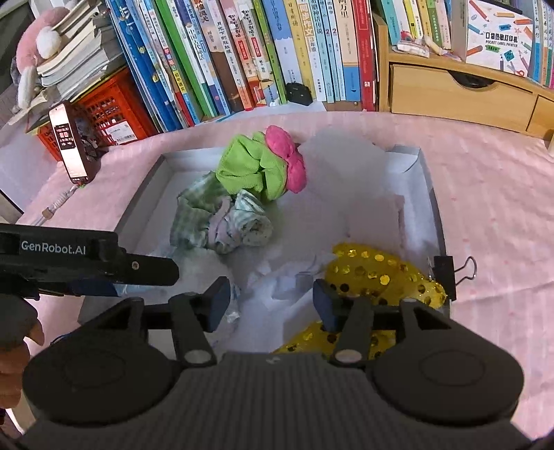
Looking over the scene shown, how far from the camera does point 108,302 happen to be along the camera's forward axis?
0.211 m

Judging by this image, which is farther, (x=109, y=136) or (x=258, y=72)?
(x=109, y=136)

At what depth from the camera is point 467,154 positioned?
0.775ft

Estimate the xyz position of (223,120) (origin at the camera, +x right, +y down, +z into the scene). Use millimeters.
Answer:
(-79, -156, 380)

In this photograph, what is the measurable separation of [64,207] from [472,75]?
0.680 metres

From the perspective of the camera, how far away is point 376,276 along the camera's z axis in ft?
0.471

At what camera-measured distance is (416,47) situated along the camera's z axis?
0.228m

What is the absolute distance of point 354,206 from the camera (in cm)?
19.8

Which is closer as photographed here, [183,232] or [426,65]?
[183,232]

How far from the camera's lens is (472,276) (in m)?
0.165

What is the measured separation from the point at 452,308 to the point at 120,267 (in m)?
0.227

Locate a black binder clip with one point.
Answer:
(446, 277)

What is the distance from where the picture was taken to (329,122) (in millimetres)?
316

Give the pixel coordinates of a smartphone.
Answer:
[71,145]

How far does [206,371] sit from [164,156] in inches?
11.84

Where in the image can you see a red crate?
(110, 110)

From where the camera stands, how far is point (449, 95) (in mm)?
247

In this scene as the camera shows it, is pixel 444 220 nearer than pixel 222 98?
Yes

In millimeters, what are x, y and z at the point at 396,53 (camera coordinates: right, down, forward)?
(151, -204, 241)

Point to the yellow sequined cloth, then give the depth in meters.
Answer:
(377,273), 0.144 meters

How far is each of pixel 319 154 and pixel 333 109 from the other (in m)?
0.183
